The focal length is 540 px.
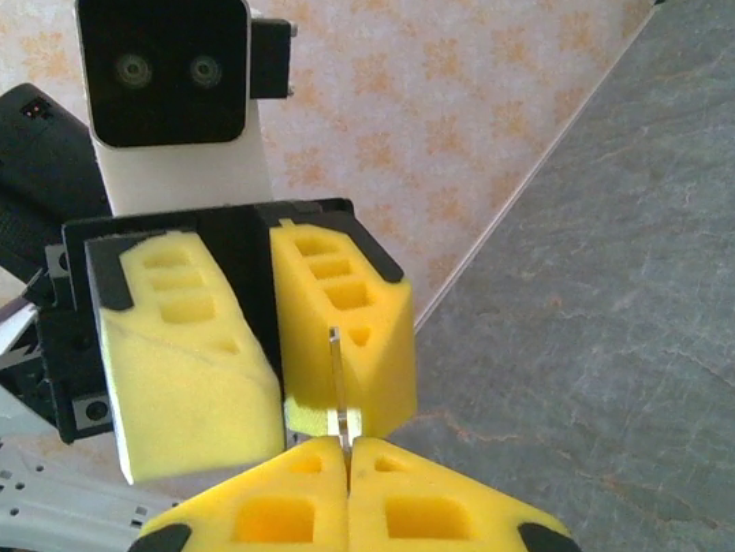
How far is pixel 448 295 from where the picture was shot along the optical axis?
65.7 cm

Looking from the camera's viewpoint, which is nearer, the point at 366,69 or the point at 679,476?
the point at 679,476

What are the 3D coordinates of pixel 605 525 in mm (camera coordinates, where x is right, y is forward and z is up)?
(152, 345, -159)

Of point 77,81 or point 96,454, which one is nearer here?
point 77,81

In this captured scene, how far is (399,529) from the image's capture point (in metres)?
0.070

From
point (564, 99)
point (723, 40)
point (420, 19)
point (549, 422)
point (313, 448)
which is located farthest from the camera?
point (564, 99)

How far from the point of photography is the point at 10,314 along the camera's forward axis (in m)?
0.302

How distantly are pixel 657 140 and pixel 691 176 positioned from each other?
0.075 metres

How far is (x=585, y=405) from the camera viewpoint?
16.07 inches

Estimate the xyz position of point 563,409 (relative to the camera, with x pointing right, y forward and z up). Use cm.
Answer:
(15.3, 42.3, -10.4)

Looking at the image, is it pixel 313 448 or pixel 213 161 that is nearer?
pixel 313 448

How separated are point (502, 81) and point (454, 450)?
47.5 cm

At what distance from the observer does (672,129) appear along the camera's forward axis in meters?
0.494

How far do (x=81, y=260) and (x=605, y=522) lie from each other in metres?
0.347

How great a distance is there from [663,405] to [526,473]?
0.116 meters

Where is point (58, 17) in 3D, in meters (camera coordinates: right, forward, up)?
(-0.342, 0.569, 0.286)

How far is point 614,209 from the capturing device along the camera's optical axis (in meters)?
0.500

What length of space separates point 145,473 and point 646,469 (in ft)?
1.111

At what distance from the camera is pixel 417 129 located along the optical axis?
697mm

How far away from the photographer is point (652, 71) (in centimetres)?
57.0

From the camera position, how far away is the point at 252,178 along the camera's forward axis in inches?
6.55

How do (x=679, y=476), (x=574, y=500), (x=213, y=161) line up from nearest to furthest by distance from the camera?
(x=213, y=161)
(x=679, y=476)
(x=574, y=500)

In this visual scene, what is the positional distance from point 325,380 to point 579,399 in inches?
13.95
